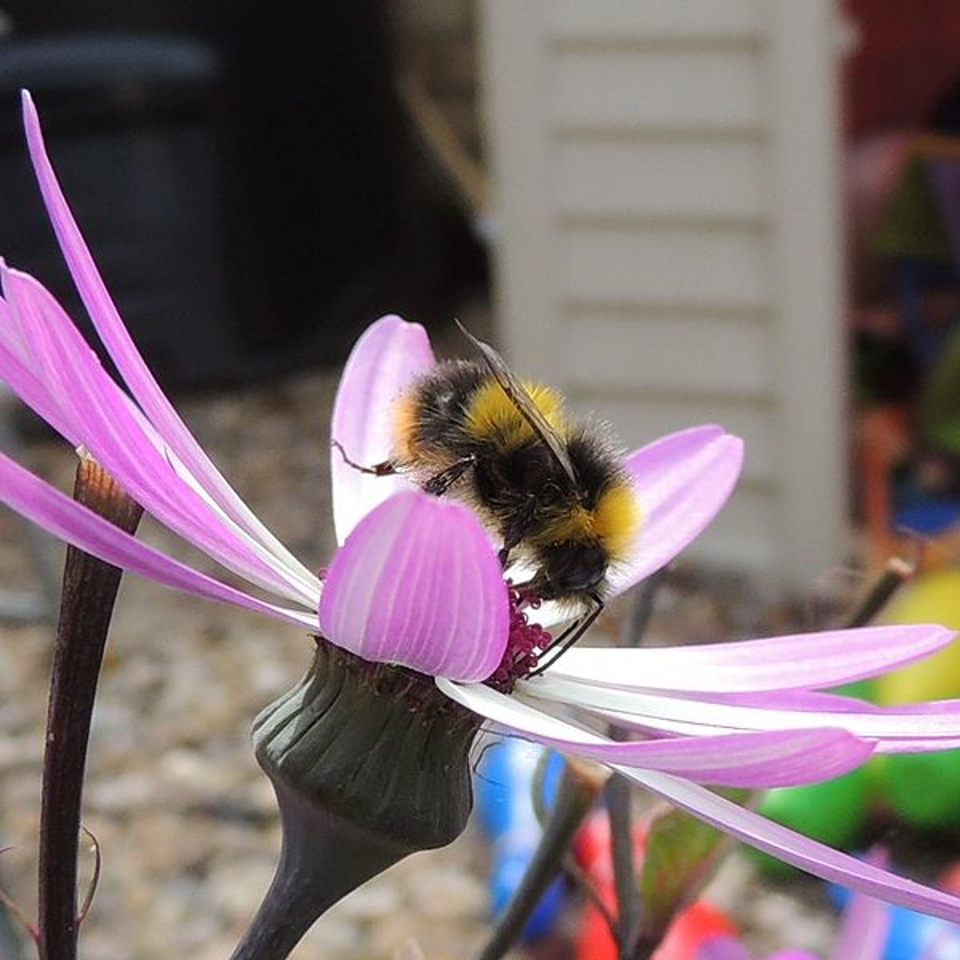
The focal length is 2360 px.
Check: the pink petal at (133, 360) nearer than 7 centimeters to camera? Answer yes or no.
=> no
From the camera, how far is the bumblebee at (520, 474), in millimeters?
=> about 134 millimeters
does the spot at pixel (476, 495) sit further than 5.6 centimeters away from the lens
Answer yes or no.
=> yes
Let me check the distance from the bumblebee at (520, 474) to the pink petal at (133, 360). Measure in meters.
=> about 0.023 meters
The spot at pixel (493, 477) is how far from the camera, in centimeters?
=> about 13.4 centimeters
